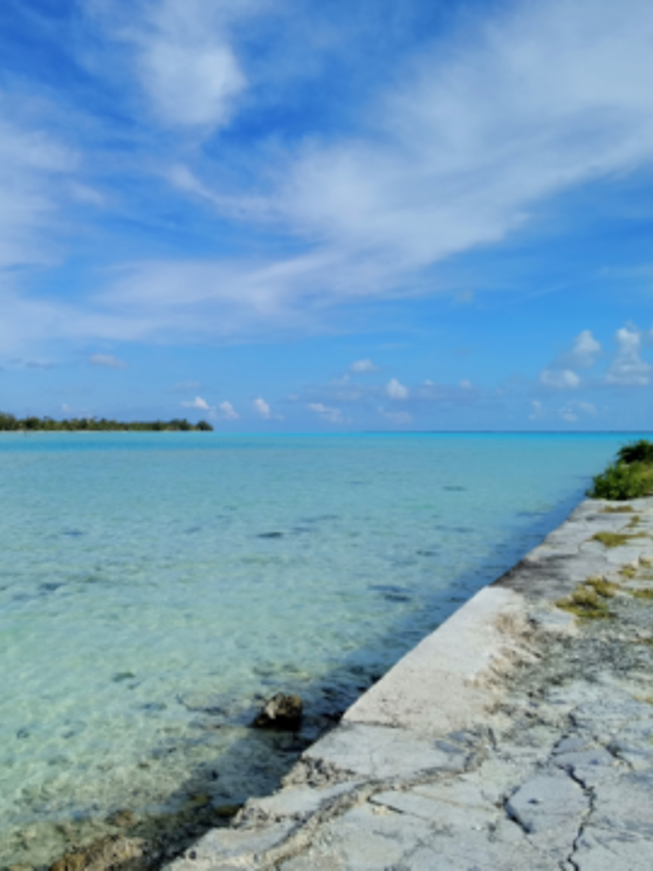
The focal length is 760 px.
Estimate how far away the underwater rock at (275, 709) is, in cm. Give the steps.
Edge pixels: (253, 719), (303, 719)
Real span: about 28.6 cm
Span in pixels = 303 - 253 = 50 px
Depth = focal length * real span / span in pixels = 760 * 28.6 / 50 = 434.7 cm
